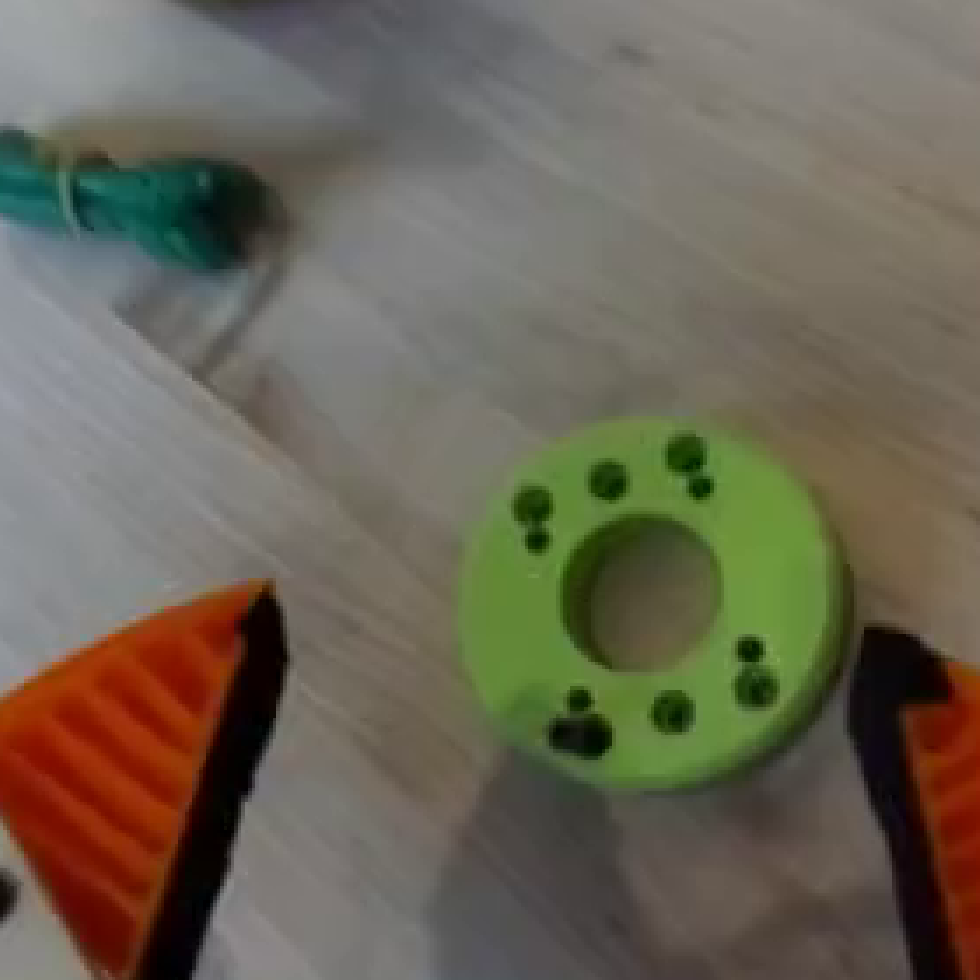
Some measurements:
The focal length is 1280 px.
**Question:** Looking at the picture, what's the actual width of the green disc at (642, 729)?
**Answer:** around 8.8 centimetres

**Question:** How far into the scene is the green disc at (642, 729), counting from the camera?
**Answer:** around 28.1 centimetres

